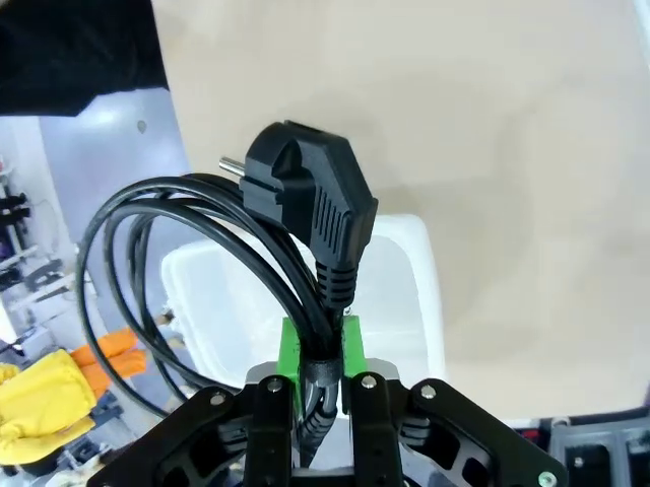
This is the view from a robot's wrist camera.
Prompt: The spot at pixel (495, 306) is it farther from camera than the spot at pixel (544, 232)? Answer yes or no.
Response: yes

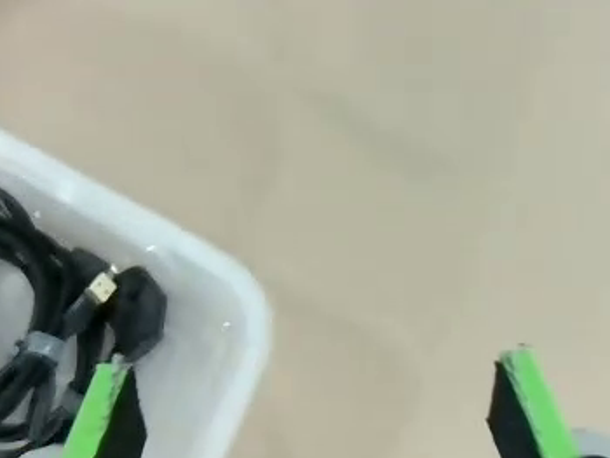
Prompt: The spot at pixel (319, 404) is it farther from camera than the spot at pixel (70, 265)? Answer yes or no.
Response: yes

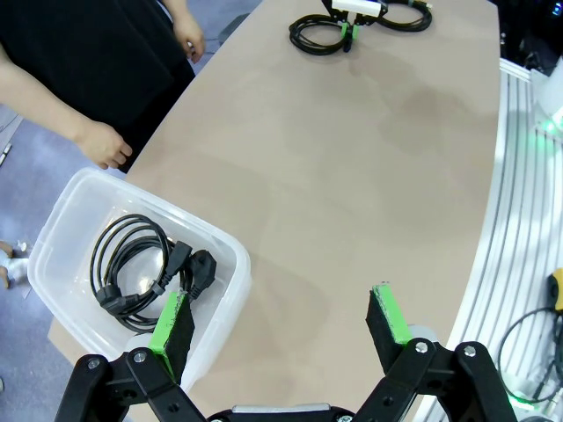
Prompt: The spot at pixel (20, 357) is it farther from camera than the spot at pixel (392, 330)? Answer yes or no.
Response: yes

